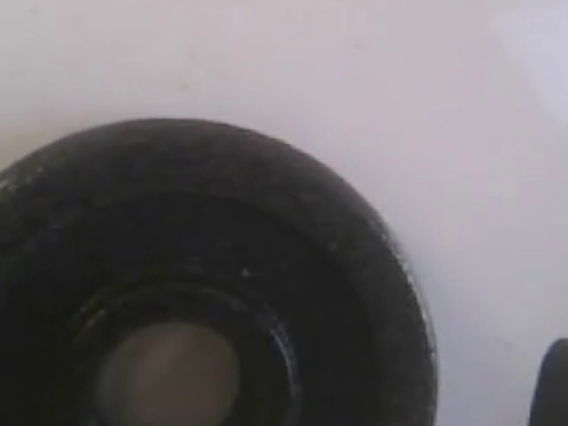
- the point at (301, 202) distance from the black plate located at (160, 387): 40 mm
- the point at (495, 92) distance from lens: 162 mm
